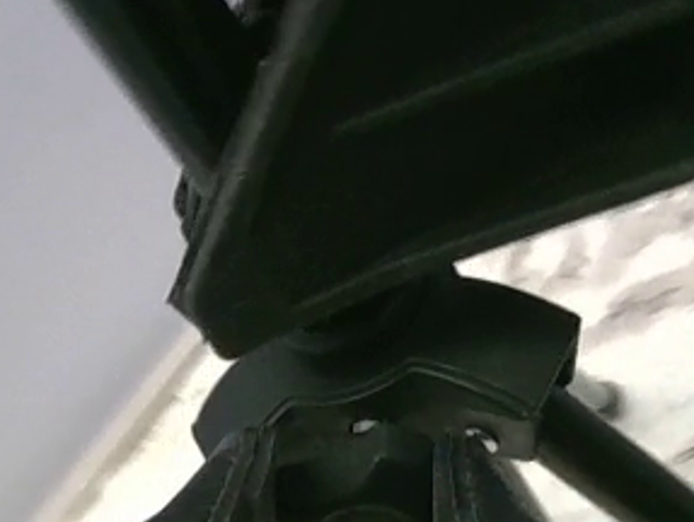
Could you tell me how far apart the spot at pixel 47,73 and the spot at pixel 547,293 really are?
A: 70.8 cm
B: 32.8 cm
B
I'd like the distance from the camera to the spot at pixel 547,293.
A: 469.4 cm
B: 111.5 cm
C: 54.3 cm
D: 228.8 cm
C
Is the spot at pixel 47,73 nearer to the camera than the spot at pixel 511,235, or the other way round?
A: the spot at pixel 511,235
B: the spot at pixel 47,73
A
Give me the depth of the spot at pixel 230,457.
A: 6.9 cm
B: 12.7 cm
B
Give the depth of the spot at pixel 448,337 relative to the camera.
A: 35.0 cm
B: 15.1 cm
C: 9.9 cm
D: 23.0 cm
B
The spot at pixel 521,312 is how far from the spot at pixel 453,433?
A: 4.4 cm
B: 2.4 cm
C: 14.6 cm
D: 8.0 cm
B
Find the depth of the spot at pixel 453,433.
A: 23.5 cm
B: 68.0 cm
C: 40.0 cm
D: 13.8 cm
D
